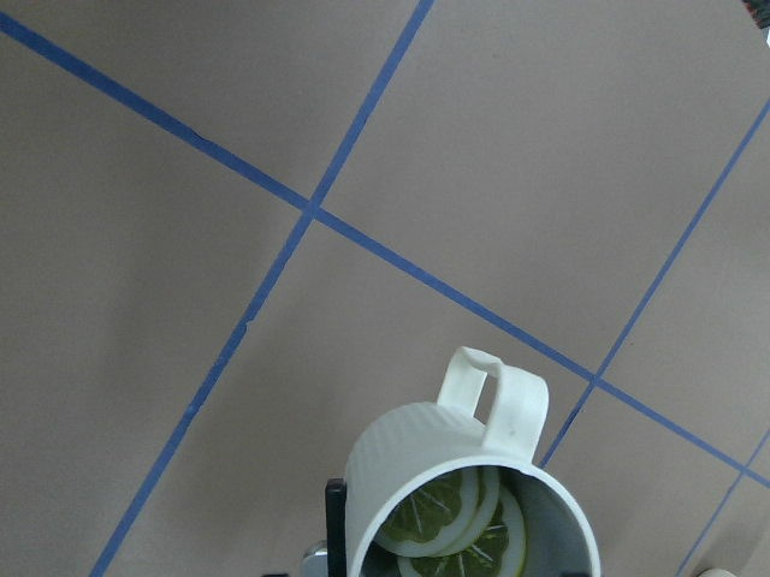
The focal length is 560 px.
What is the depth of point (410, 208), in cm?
47.1
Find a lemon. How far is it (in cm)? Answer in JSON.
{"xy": [437, 511], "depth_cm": 23.6}
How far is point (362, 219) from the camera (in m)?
0.455
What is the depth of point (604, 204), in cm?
55.9
